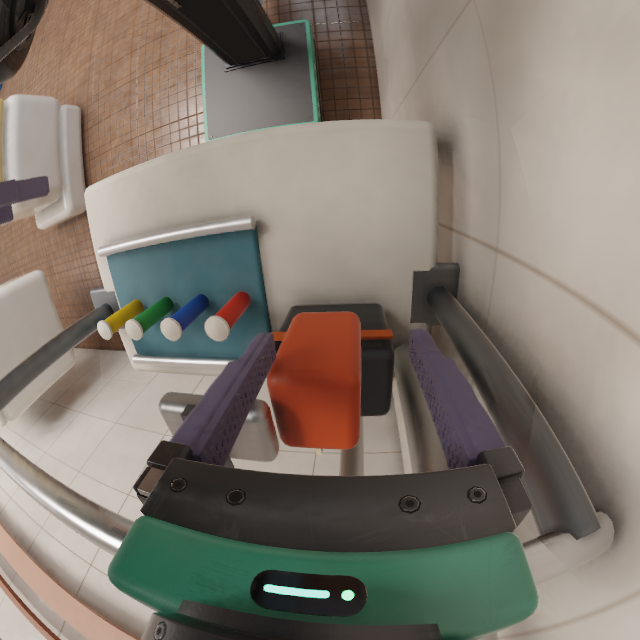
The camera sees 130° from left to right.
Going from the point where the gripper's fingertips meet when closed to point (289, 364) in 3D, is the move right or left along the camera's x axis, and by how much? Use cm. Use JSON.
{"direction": "left", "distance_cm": 3.2}

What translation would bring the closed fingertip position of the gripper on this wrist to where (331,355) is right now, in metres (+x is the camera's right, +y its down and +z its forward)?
(-0.005, 0.009, 0.013)

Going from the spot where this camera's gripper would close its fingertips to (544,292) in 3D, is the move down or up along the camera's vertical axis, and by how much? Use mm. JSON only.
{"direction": "up", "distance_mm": 36}

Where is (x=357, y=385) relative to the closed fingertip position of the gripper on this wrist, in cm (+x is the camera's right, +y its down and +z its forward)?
(1.0, 2.5, -0.3)

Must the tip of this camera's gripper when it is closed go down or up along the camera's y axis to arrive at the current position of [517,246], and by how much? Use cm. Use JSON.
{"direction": "up", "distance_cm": 8.1}

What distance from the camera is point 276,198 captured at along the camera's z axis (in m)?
0.34

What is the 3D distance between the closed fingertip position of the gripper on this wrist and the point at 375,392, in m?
0.15

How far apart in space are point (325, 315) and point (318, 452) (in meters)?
0.11

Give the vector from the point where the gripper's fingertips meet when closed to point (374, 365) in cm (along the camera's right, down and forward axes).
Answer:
(4.2, 3.2, 11.2)

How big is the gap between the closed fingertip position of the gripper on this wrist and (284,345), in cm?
4.9

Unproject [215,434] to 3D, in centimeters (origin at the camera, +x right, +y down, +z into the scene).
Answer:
(-3.6, 4.0, 8.8)

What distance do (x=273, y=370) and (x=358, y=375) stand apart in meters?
0.05

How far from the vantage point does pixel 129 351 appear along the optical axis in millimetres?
492

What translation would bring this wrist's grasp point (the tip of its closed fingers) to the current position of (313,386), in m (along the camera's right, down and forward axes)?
(-0.017, 0.025, -0.004)

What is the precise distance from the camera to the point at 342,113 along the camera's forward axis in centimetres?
90.4

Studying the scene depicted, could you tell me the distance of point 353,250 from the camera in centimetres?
36.7

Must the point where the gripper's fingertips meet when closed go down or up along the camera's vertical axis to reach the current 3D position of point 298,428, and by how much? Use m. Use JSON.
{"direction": "down", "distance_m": 0.059}

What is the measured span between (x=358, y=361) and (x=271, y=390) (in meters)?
0.06

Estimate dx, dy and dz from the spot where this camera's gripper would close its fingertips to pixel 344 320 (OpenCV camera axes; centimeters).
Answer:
(0.7, -1.4, 5.7)

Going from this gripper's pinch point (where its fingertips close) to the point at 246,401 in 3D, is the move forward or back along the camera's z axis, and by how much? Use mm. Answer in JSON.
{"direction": "back", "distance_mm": 47}
